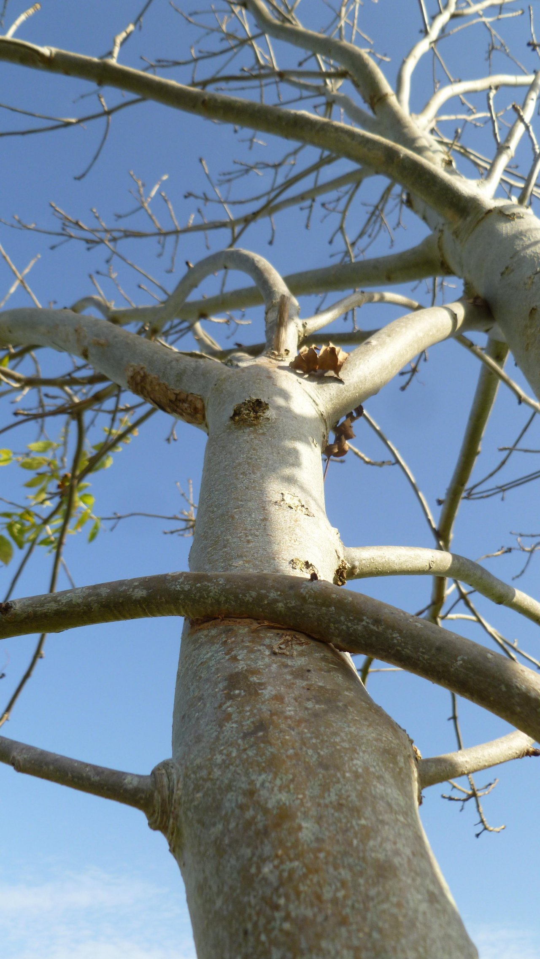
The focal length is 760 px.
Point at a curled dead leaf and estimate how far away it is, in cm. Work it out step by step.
Location: (319, 359)
Edge pixels: (289, 363), (346, 358)
Size in the image = sqrt((346 - 289)^2 + (363 - 358)^2) = 57 px
Real size: about 10.3 cm
Depth = focal length * real size / size in the image = 760 * 10.3 / 57 = 137.3 cm
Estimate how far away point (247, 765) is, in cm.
73.8
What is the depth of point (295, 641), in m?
0.863
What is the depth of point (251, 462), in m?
1.121
